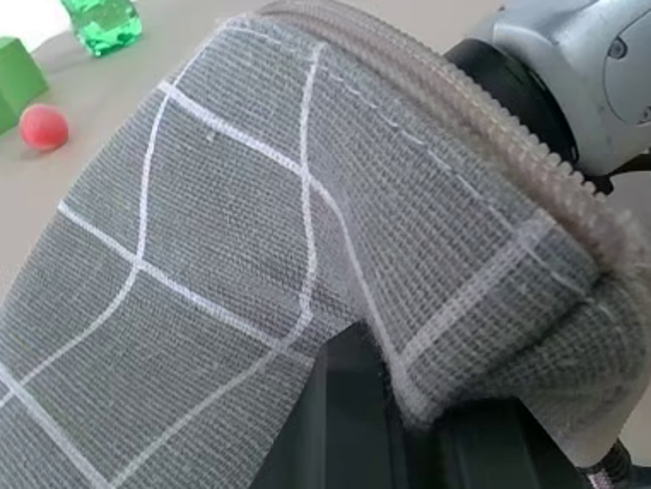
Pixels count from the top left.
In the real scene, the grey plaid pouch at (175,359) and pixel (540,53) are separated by 4.3 inches, point to point.
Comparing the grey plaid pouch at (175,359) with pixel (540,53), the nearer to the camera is the grey plaid pouch at (175,359).
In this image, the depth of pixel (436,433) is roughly 2.7 inches.
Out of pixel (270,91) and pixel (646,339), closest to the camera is pixel (646,339).
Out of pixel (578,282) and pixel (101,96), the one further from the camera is pixel (101,96).
